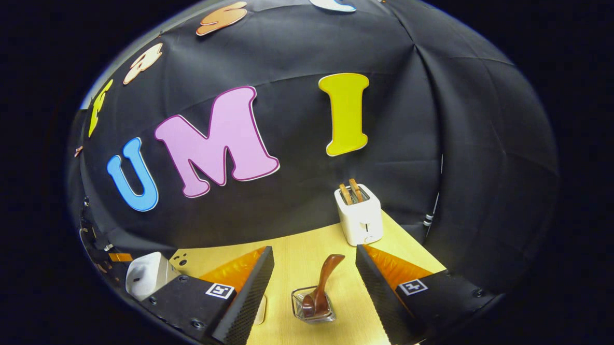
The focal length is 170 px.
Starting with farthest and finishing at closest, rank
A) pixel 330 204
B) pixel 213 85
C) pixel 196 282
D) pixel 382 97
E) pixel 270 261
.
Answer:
pixel 330 204
pixel 382 97
pixel 213 85
pixel 270 261
pixel 196 282

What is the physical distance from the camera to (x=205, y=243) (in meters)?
0.618

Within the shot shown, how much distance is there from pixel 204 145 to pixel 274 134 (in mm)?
222

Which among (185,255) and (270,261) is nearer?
(270,261)

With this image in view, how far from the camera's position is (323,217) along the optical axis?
65.2 centimetres

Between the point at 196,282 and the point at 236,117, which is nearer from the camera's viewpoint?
the point at 196,282

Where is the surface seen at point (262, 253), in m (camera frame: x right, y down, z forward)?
(-0.038, 0.078, 0.123)

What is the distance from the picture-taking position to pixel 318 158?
54.0cm

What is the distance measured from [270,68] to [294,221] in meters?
0.622

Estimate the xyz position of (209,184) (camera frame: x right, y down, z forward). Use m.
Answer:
(-0.327, 0.041, 0.486)

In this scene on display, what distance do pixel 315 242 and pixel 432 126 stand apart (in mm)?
664

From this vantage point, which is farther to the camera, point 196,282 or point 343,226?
point 343,226

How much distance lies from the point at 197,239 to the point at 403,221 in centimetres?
96.1

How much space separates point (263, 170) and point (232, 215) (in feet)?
0.843

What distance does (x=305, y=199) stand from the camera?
600mm

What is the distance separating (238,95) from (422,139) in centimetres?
62.7

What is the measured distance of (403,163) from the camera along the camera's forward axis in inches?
21.71

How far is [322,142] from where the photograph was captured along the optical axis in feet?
1.697

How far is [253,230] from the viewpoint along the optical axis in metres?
0.628

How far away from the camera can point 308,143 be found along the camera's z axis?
1.663 ft

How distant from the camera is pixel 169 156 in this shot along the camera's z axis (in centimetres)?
40.7

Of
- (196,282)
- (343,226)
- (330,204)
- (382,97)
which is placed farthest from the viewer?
(330,204)

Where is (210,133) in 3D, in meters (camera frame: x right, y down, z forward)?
(-0.282, -0.133, 0.418)
